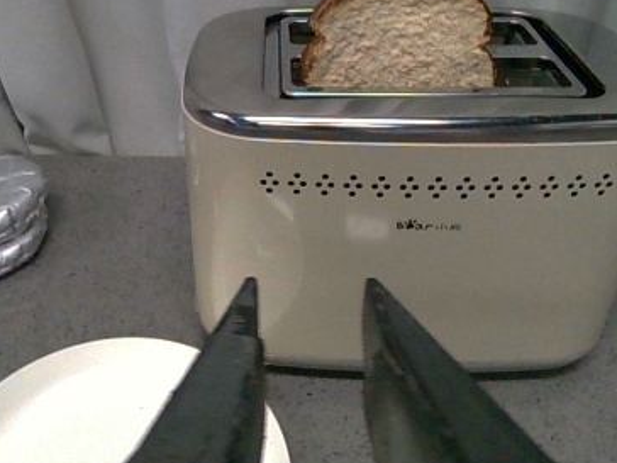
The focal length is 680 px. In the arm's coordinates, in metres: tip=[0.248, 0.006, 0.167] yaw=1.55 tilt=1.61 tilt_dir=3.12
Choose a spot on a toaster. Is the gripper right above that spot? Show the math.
Toaster: pixel (428, 204)
Where the gripper would land: below the picture
Error right in the picture ≈ 0.080 m
Error up in the picture ≈ 0.197 m
Picture right, in the arm's axes = (cos(yaw), sin(yaw)) = (cos(1.55), sin(1.55)) = (0.021, 1.000)
Picture up, in the arm's axes = (-sin(yaw), cos(yaw)) = (-1.000, 0.021)
Move = error right * picture right + error up * picture up = 0.080 * (0.021, 1.000) + 0.197 * (-1.000, 0.021) = (-0.195, 0.084) m
Goal = tip + move = (0.248, 0.006) + (-0.195, 0.084) = (0.053, 0.090) m
Length of the move = sqrt((-0.195)^2 + 0.084^2) = 0.212 m
Lined up (within 0.02 m)? 0.212 >= 0.02, so no
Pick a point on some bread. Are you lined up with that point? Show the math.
Bread: pixel (400, 36)
Where the gripper would land: below the picture
Error right in the picture ≈ 0.072 m
Error up in the picture ≈ 0.249 m
Picture right, in the arm's axes = (cos(yaw), sin(yaw)) = (cos(1.55), sin(1.55)) = (0.021, 1.000)
Picture up, in the arm's axes = (-sin(yaw), cos(yaw)) = (-1.000, 0.021)
Move = error right * picture right + error up * picture up = 0.072 * (0.021, 1.000) + 0.249 * (-1.000, 0.021) = (-0.247, 0.077) m
Goal = tip + move = (0.248, 0.006) + (-0.247, 0.077) = (0.001, 0.083) m
Length of the move = sqrt((-0.247)^2 + 0.077^2) = 0.259 m
Lined up (within 0.02 m)? 0.259 >= 0.02, so no
